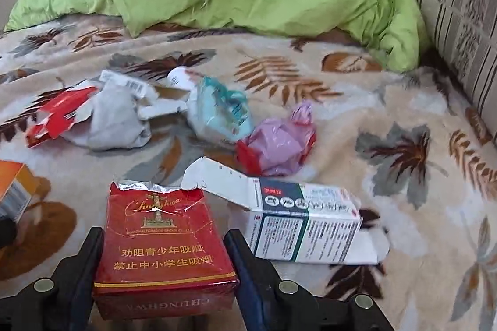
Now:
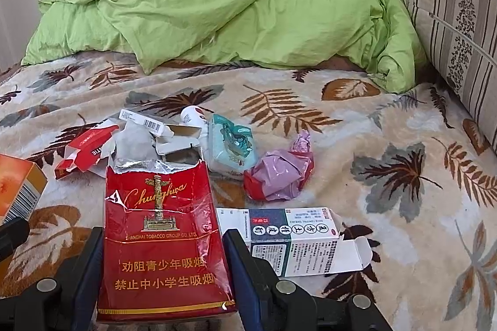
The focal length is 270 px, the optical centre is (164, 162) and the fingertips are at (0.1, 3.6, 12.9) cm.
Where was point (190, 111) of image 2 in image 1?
[178, 73]
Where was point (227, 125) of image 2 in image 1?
[220, 89]
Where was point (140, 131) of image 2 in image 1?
[121, 92]
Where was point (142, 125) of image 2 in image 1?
[123, 86]
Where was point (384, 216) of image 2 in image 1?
[391, 201]
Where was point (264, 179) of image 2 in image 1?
[262, 151]
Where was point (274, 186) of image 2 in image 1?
[273, 159]
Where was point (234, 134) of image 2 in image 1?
[227, 98]
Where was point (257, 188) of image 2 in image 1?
[253, 161]
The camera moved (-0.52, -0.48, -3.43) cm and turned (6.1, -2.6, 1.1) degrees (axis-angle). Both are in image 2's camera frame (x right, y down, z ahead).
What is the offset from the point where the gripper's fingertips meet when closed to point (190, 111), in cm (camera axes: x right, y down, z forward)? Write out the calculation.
In image 1: (178, 73)
Lens distortion: small
Without the rotation = (178, 73) rotated by (-6.1, 2.6, -1.1) degrees = (188, 103)
Parallax in y = 103 - 111 = -8 px, too small to triangulate
Depth by eye ≈ 33.2 cm
Right of the camera = (x - centre x) × depth / focal length = (190 - 164) × 33.2 / 270 = 3.2 cm
Down from the camera = (y - centre y) × depth / focal length = (111 - 162) × 33.2 / 270 = -6.3 cm
From the fingertips = (right, down, depth) - fingertips = (3.2, -6.3, 33.2) - (0.1, 3.6, 12.9) = (3.1, -9.9, 20.3) cm
Is that point where the fingertips would close? no
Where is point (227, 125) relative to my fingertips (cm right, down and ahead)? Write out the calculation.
In image 1: (220, 89)
Lens distortion: small
Without the rotation = (220, 89) rotated by (-6.1, 2.6, -1.1) degrees = (230, 117)
Parallax in y = 117 - 125 = -8 px, too small to triangulate
Depth by eye ≈ 29.7 cm
Right of the camera ≈ 7.2 cm
Down from the camera ≈ -4.1 cm
From the fingertips = (right, down, depth) - fingertips = (7.2, -4.1, 29.7) - (0.1, 3.6, 12.9) = (7.1, -7.7, 16.8) cm
Is that point where the fingertips would close? no
